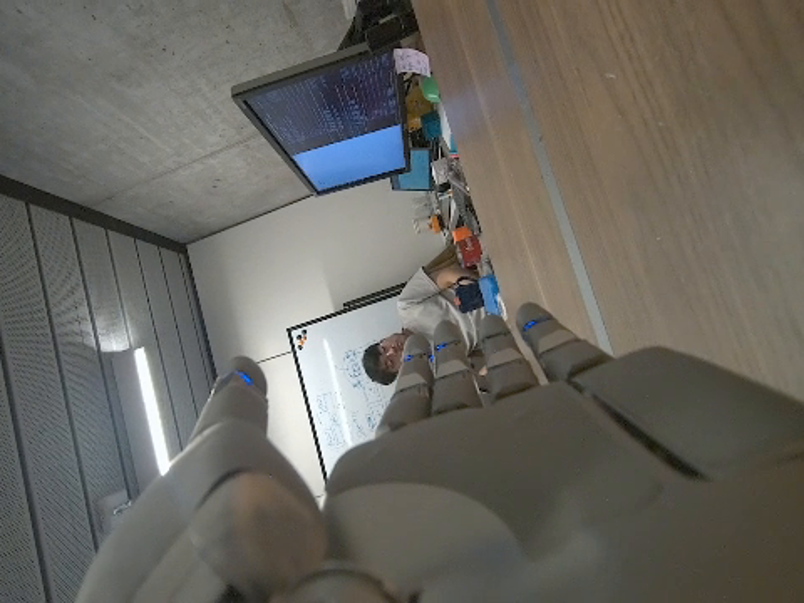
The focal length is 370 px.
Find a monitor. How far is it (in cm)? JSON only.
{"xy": [325, 108], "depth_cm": 90.4}
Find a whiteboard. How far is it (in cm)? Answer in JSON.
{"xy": [347, 401], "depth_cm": 206.0}
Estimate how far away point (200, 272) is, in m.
2.579
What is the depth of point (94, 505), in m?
1.481
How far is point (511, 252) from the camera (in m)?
0.434
